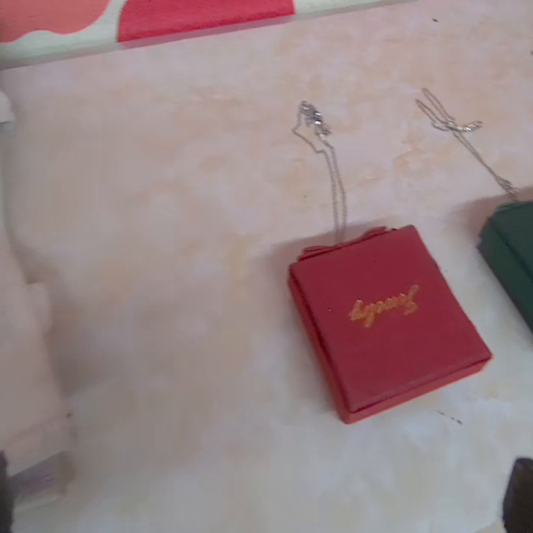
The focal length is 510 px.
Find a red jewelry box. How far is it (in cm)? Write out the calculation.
Position in the image: (388, 326)
Opposite edges: (312, 343), (449, 288)
Span in the image = sqrt((449 - 312)^2 + (343 - 288)^2) = 148 px
Physical span ≈ 8.5 cm
Distance = focal length * physical span / span in the image = 510 * 8.5 / 148 = 29.3 cm
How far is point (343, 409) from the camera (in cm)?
26.1
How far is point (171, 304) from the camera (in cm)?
32.3
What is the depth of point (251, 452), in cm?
27.4
